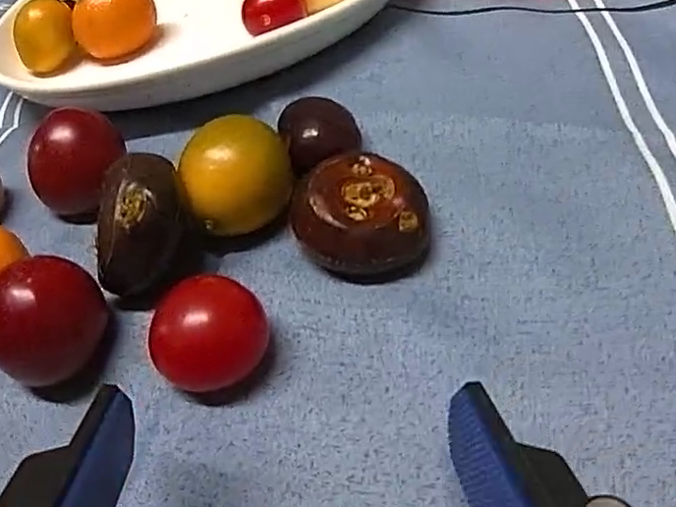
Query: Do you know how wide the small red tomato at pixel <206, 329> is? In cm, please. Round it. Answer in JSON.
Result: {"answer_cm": 3}
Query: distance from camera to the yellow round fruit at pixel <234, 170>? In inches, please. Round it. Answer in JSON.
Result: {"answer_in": 7}
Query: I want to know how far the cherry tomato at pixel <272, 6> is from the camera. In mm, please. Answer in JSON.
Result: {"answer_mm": 263}
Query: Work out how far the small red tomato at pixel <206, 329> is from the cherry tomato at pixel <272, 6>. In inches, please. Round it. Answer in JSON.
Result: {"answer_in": 7}
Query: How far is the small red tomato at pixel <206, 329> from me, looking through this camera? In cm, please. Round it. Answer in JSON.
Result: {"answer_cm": 15}
